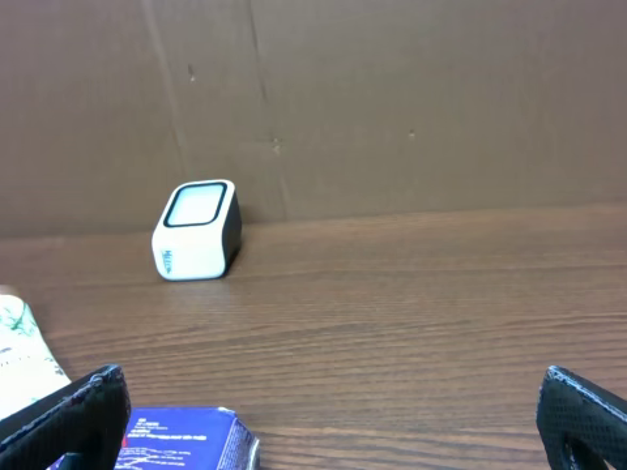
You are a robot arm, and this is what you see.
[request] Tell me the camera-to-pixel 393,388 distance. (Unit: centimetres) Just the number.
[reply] 32.4
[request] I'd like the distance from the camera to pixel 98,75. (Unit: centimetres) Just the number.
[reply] 61.2
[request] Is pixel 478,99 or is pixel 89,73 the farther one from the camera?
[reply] pixel 89,73
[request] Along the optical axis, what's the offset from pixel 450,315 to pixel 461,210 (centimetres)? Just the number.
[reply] 20.5
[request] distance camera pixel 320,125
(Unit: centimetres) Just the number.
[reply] 58.6
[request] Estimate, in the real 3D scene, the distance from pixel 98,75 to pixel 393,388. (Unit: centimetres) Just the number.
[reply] 58.2
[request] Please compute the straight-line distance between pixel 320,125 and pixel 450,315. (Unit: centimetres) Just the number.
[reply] 32.0
